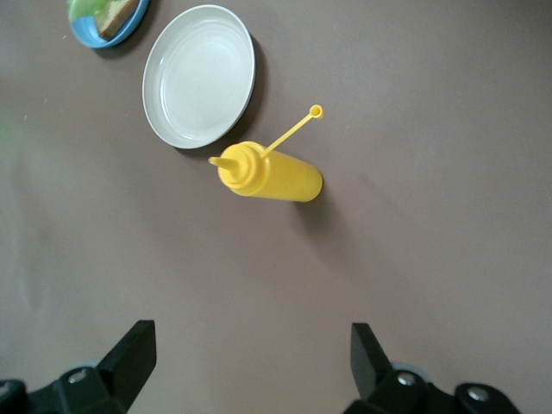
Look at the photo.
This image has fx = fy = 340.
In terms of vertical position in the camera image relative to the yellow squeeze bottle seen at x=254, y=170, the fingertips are further down.
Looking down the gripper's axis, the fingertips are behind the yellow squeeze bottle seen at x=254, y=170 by 5 inches.
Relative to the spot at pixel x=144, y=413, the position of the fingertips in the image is higher.
